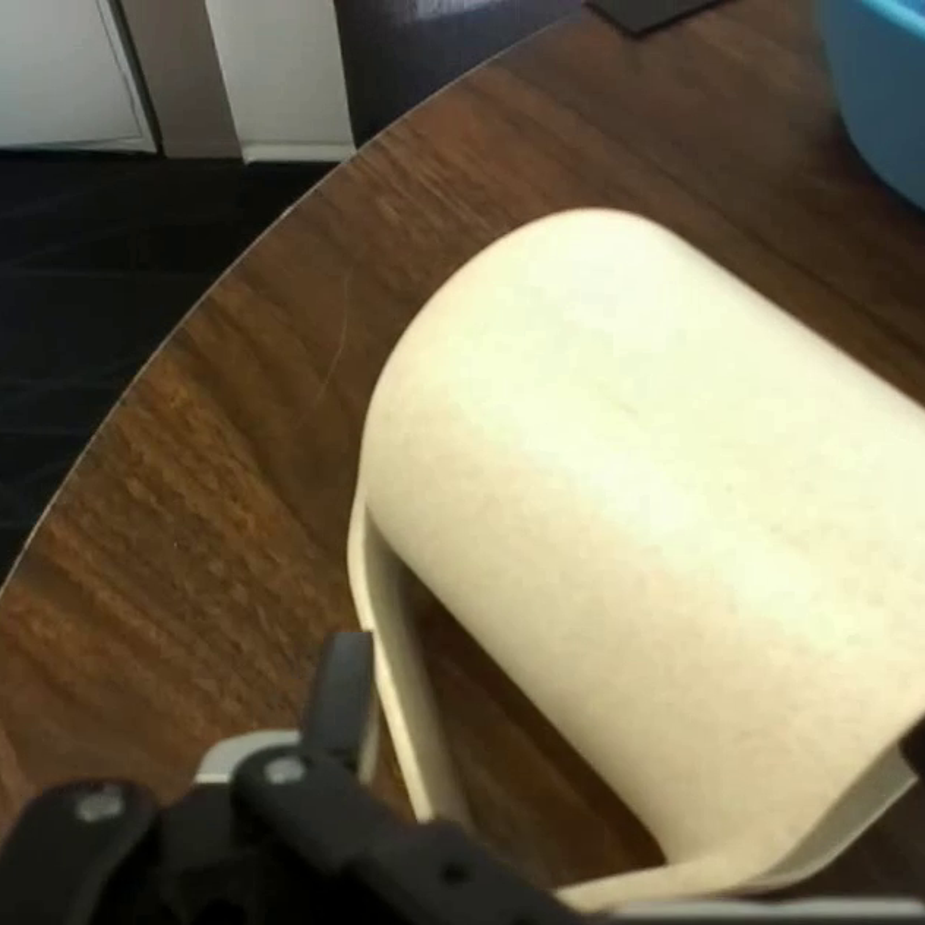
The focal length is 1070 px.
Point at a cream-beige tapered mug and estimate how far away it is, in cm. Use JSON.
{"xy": [736, 558], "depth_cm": 14.0}
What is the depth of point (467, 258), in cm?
28.0
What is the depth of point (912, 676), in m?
0.123
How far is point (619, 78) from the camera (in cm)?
32.3
